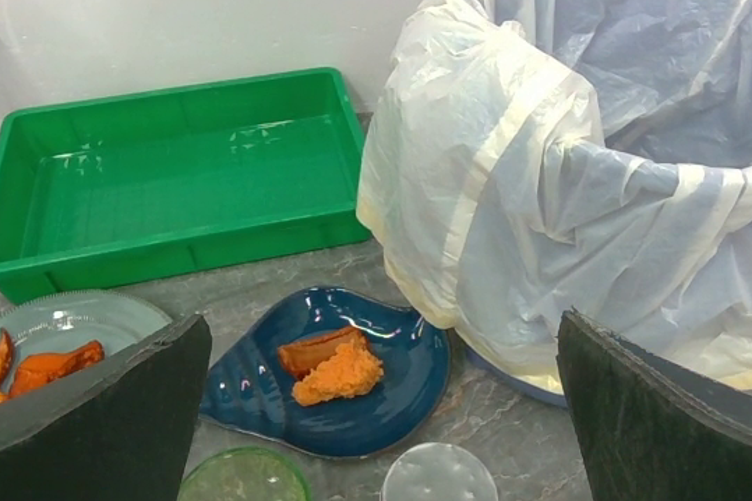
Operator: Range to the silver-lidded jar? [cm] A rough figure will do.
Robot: ~29 cm
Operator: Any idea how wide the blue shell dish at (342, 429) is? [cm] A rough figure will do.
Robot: ~17 cm
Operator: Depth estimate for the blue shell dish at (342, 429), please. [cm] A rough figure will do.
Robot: ~46 cm
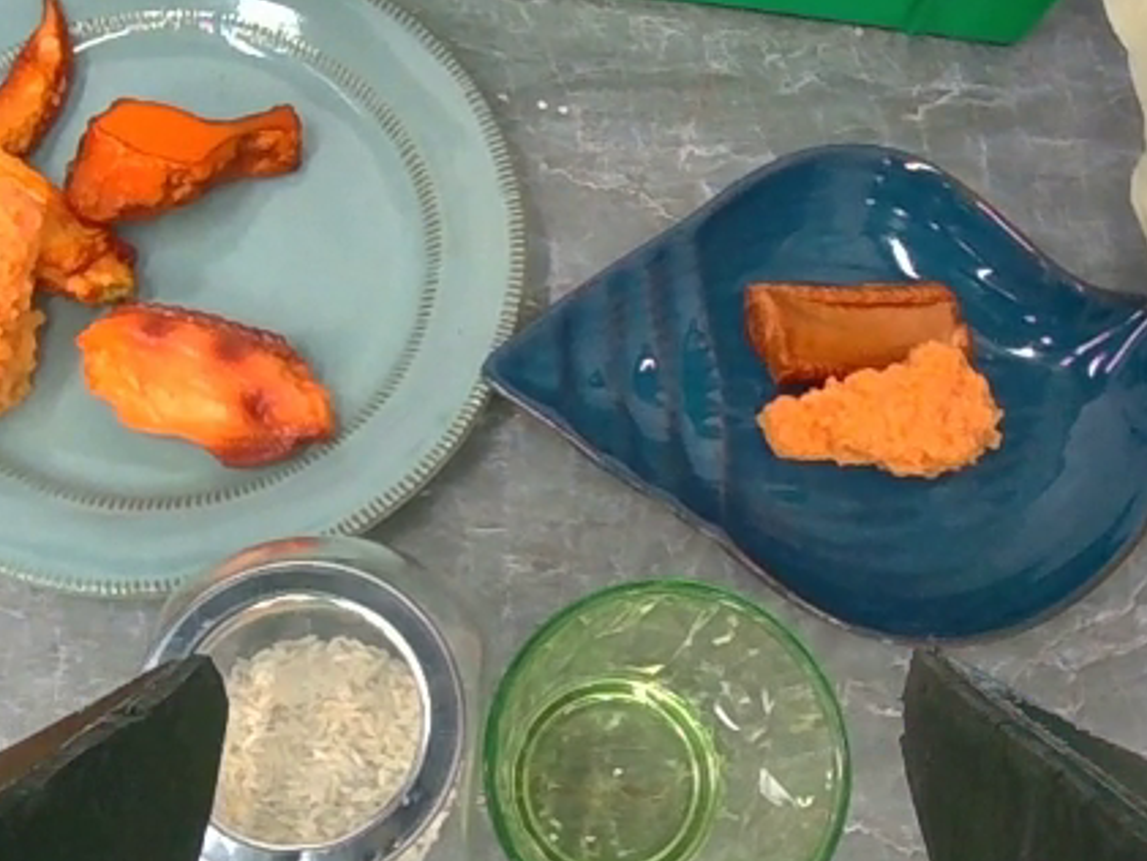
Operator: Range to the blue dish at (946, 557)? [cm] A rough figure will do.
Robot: ~36 cm
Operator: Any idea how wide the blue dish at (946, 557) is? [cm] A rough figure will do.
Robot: ~17 cm
